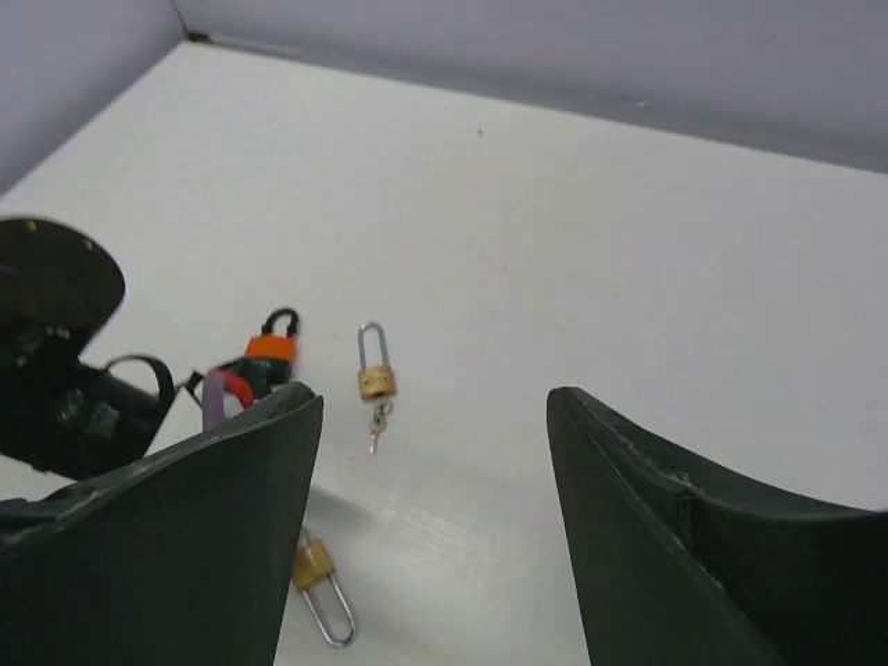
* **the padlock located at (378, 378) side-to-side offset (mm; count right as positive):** -52
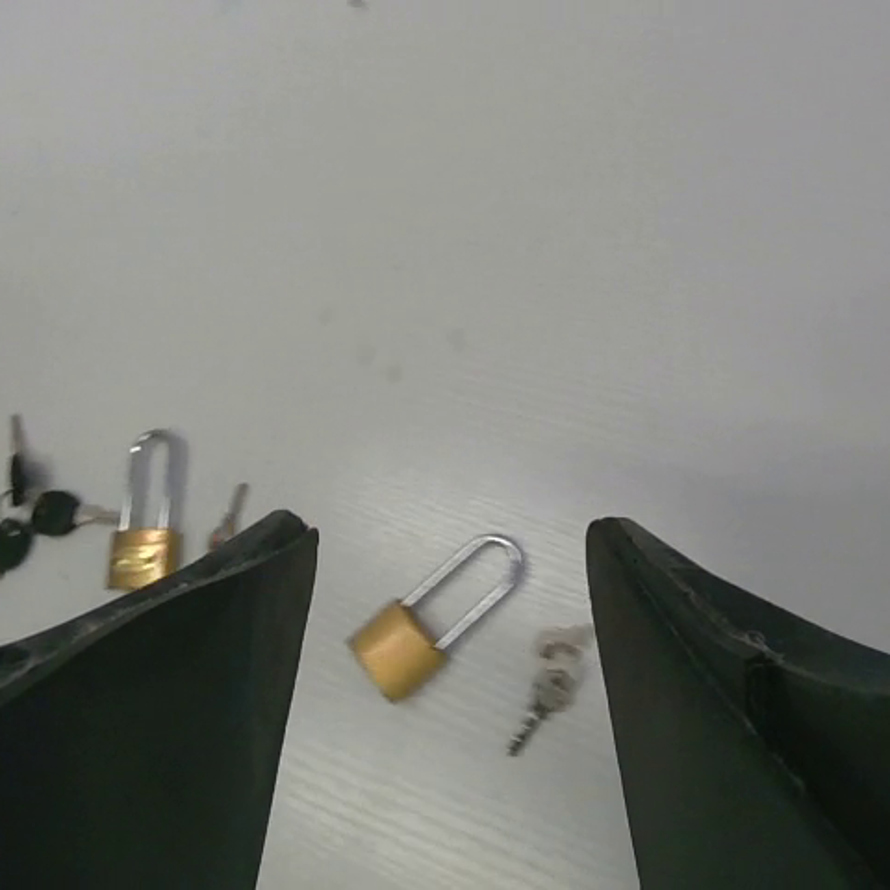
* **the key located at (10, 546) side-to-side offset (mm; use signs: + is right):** -212
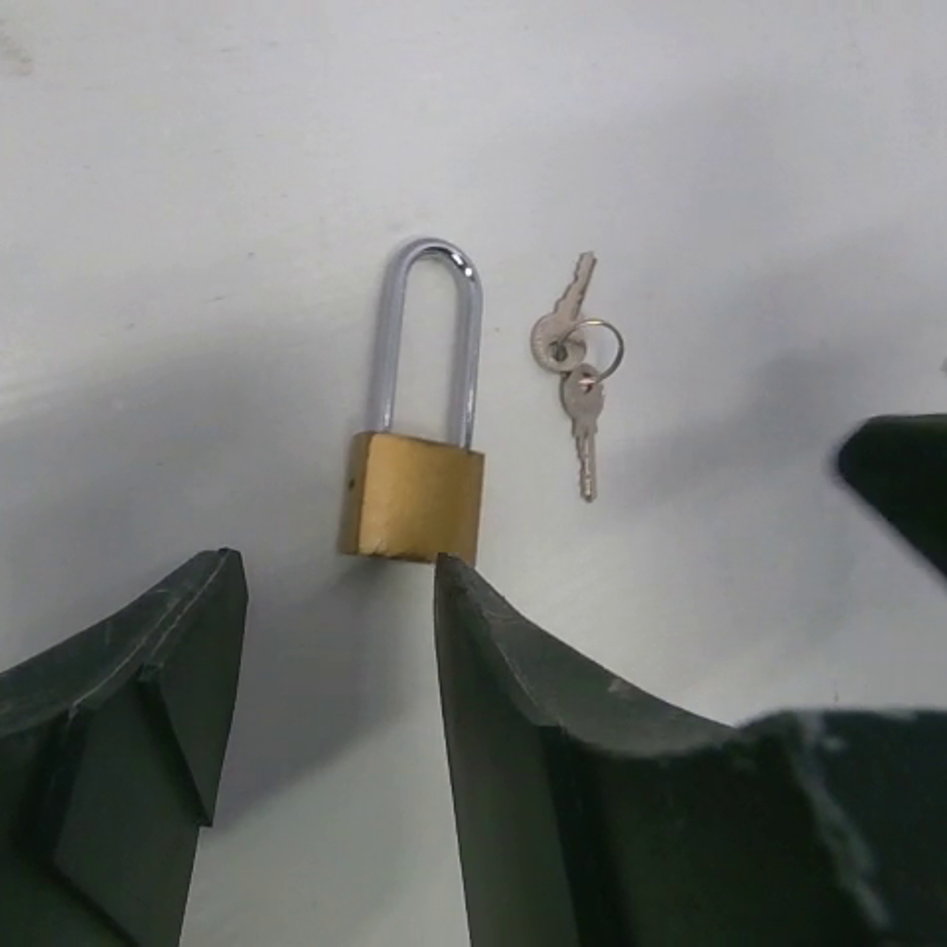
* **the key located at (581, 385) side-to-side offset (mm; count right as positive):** +59
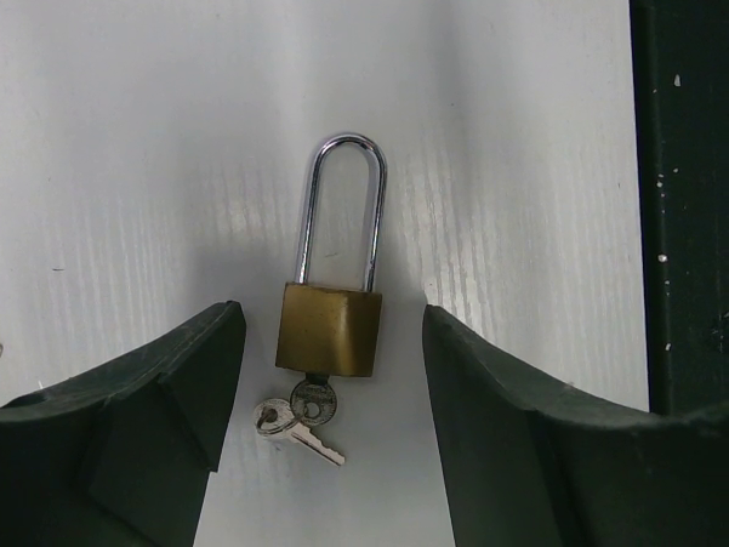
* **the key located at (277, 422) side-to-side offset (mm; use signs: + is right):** -17
